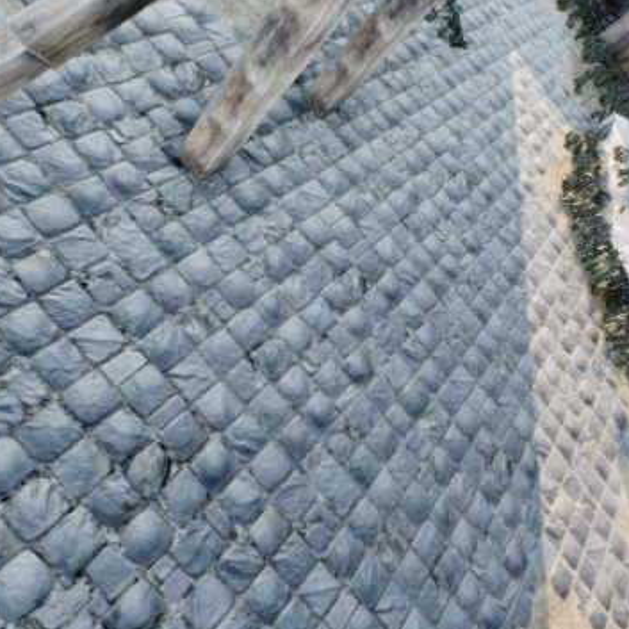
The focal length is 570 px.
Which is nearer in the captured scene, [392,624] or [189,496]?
[189,496]

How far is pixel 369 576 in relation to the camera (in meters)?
3.86

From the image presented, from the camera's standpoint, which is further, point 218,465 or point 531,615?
point 531,615

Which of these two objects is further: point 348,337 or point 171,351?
point 348,337

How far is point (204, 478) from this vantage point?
3556mm

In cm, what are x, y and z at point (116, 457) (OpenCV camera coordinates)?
(-103, 75, 338)

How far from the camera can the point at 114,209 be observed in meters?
3.80

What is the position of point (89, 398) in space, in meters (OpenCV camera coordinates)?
(-1.18, 0.44, 3.40)

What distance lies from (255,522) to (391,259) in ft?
7.64

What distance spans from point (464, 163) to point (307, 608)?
4340 mm

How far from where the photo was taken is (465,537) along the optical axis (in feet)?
14.2

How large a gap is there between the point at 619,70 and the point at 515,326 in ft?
19.9

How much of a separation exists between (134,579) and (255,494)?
2.48ft

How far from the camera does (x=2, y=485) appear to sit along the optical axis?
3104 millimetres

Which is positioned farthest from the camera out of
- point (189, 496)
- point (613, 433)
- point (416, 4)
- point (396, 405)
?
point (613, 433)

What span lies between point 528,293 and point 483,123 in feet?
6.88

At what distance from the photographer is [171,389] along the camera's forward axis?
363cm

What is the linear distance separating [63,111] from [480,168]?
13.1 feet

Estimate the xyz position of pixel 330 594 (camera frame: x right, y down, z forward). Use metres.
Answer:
(0.13, 1.72, 3.70)

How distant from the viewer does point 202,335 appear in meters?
3.82

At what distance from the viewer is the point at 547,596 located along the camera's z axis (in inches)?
179

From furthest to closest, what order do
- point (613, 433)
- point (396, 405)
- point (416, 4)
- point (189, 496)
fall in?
point (613, 433), point (396, 405), point (416, 4), point (189, 496)

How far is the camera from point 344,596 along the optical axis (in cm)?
374
